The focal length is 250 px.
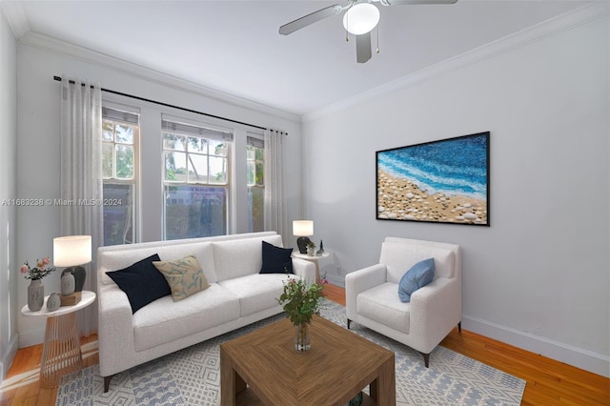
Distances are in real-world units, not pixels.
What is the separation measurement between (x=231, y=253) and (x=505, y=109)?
3.33 m

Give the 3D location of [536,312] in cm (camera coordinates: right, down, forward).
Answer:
(215, 102, 236)

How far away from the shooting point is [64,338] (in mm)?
2049

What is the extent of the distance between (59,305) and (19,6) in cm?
244

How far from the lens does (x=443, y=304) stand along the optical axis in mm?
2316

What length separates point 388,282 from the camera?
9.68 feet

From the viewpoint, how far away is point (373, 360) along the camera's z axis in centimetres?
149

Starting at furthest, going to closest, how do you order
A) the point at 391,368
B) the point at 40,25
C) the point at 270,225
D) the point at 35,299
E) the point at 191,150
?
the point at 270,225
the point at 191,150
the point at 40,25
the point at 35,299
the point at 391,368

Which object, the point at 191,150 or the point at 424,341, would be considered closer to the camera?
the point at 424,341

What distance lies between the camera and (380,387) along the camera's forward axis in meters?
1.46

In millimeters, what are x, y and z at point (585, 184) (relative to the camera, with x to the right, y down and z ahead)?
(2350, -156, 2119)

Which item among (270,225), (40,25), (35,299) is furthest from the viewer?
(270,225)

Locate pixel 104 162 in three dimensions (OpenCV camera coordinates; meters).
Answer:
(-2.31, -0.47, 2.91)

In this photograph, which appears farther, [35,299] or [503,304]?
[503,304]

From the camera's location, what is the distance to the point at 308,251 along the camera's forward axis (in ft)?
12.0

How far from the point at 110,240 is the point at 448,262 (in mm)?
3742

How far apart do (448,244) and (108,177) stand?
3.92 m

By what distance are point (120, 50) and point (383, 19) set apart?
266cm

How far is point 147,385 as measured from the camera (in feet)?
6.32

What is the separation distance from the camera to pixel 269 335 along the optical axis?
69.3 inches

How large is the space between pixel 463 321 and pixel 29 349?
4358 millimetres

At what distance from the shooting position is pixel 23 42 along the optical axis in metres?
2.39

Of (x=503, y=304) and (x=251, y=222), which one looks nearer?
(x=503, y=304)
